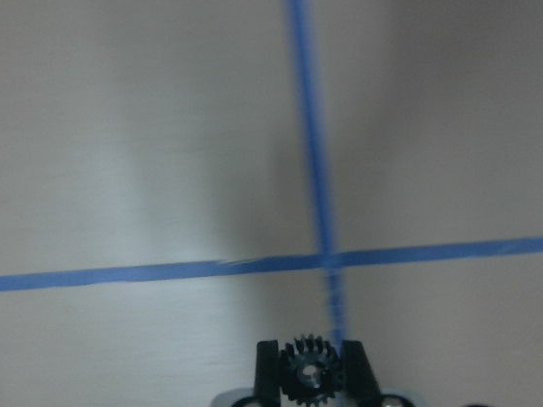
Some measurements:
[request] depth from camera for the spot at pixel (x=311, y=226)
In centimetres, please.
[reply] About 25.5 cm.
[request] depth from camera for the spot at pixel (x=1, y=200)
In centimetres, please.
[reply] About 25.2 cm.
[request] depth from camera for the spot at pixel (x=117, y=57)
In centimetres, please.
[reply] About 23.1 cm.
[request] depth from camera for the spot at pixel (x=206, y=62)
In centimetres, please.
[reply] About 23.1 cm.
[request] depth from camera for the spot at pixel (x=158, y=118)
In centimetres, please.
[reply] About 23.9 cm.
[request] depth from camera for the spot at pixel (x=156, y=211)
In centimetres, please.
[reply] About 25.3 cm.
